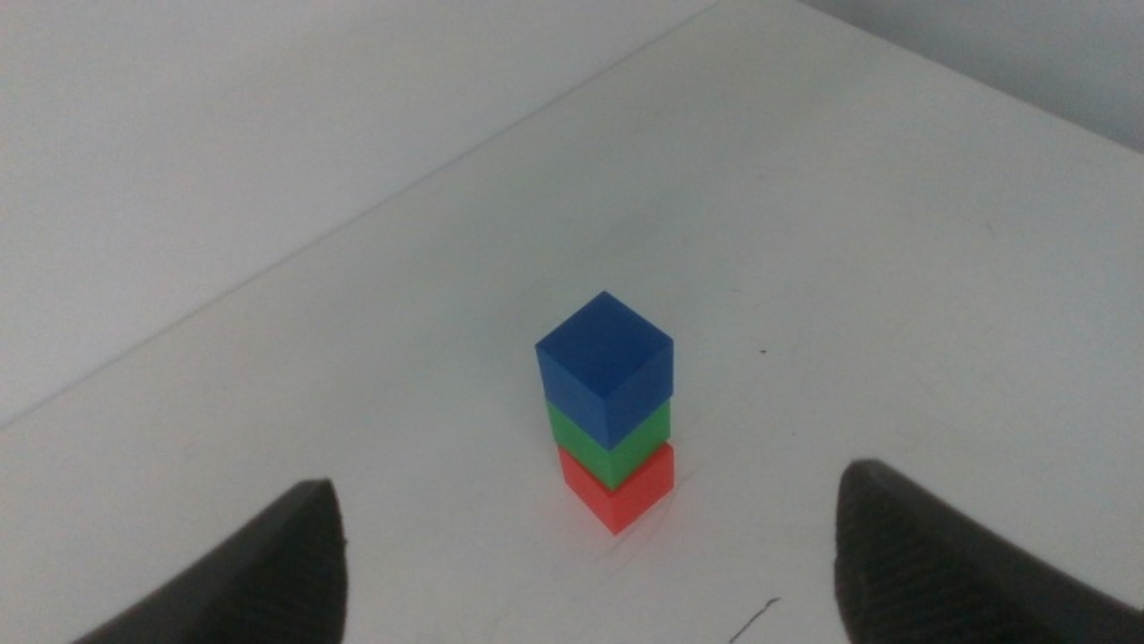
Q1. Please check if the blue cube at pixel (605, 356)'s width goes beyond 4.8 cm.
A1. Yes

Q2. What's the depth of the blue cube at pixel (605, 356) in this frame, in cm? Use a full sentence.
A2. From the lens, the blue cube at pixel (605, 356) is about 40.7 cm away.

